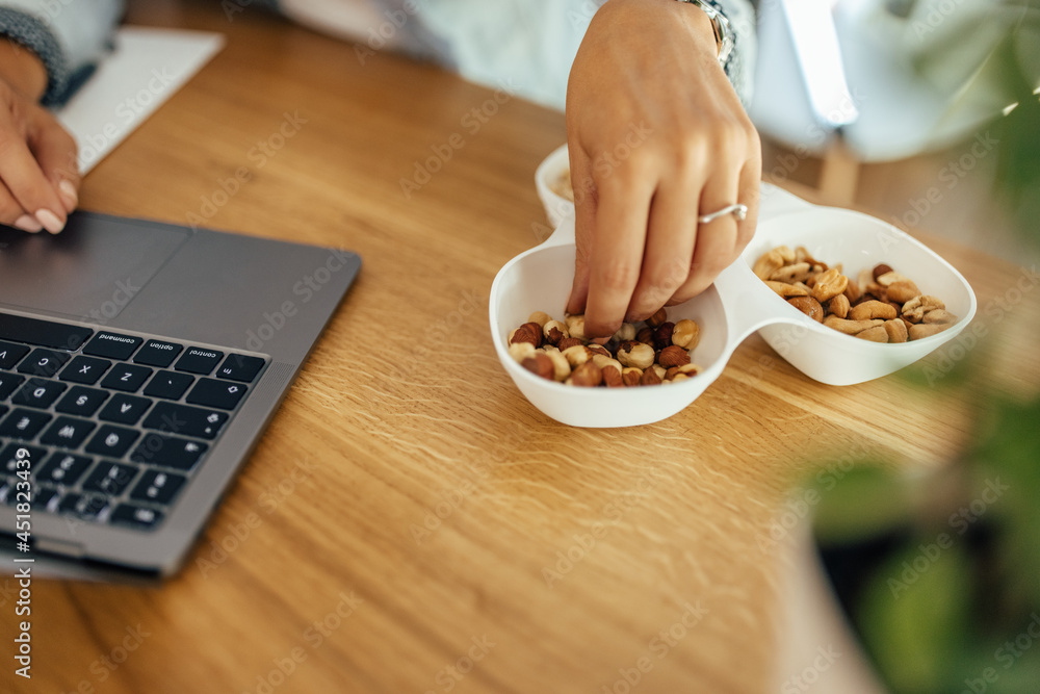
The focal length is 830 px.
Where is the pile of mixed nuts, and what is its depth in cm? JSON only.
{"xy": [853, 298], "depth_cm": 37.0}
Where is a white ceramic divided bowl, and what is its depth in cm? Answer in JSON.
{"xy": [734, 313], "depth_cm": 33.7}
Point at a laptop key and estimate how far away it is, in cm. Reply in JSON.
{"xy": [185, 420], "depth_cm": 32.6}
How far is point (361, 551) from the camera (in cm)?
30.5
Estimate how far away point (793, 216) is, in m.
0.39
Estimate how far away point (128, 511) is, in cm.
29.6
